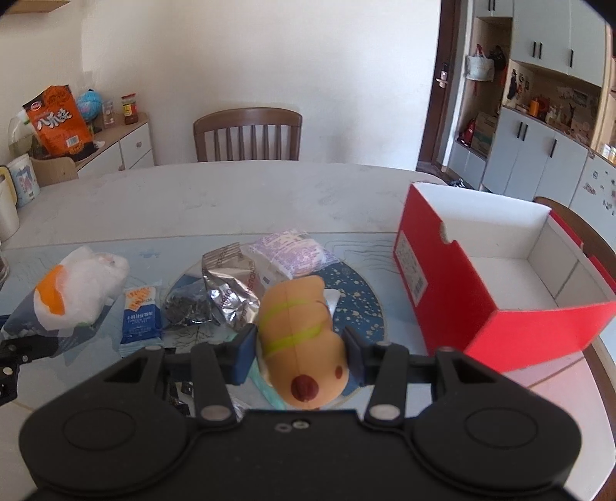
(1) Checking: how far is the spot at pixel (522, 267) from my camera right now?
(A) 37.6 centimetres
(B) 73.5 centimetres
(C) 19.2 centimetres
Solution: A
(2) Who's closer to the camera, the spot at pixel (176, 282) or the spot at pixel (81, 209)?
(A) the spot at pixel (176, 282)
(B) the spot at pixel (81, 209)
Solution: A
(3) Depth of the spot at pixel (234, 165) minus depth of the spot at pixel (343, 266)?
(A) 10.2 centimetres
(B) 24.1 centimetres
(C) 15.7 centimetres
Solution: B
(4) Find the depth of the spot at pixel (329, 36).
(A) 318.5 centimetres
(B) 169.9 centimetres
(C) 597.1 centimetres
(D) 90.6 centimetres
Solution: D
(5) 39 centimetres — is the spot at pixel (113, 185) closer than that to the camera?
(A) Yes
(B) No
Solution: B
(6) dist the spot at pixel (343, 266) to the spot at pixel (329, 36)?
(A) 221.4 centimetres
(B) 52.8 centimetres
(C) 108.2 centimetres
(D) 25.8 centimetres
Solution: C
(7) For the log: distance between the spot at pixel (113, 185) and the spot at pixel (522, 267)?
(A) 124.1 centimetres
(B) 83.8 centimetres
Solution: B
